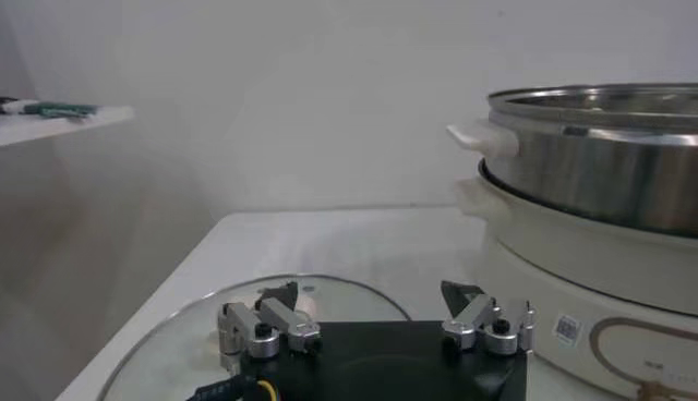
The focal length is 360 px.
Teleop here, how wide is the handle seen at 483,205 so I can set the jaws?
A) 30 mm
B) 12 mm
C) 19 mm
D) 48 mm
A)
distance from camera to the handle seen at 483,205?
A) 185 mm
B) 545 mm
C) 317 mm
C)
